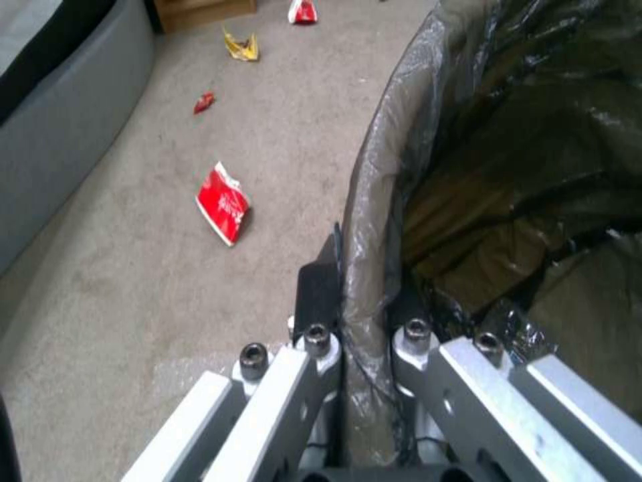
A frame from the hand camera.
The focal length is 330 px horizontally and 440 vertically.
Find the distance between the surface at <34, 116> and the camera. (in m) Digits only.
0.701

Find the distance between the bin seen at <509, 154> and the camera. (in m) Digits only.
0.184

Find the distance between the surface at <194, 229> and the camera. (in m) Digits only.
0.700

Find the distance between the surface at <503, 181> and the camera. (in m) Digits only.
0.192

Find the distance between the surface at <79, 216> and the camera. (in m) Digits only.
0.714

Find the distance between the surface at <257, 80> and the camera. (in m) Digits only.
1.041

